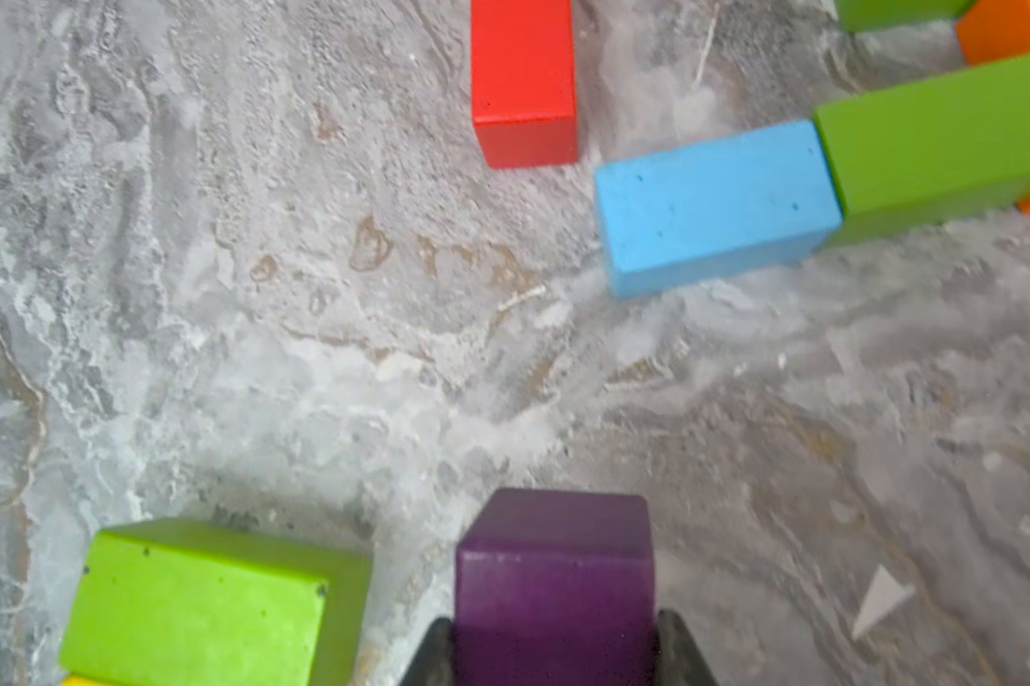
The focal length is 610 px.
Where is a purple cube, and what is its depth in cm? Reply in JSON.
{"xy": [554, 558], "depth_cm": 8.8}
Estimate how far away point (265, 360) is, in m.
0.182
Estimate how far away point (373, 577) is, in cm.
16.7
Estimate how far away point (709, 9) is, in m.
0.197
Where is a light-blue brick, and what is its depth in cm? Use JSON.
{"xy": [731, 205], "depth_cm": 15.4}
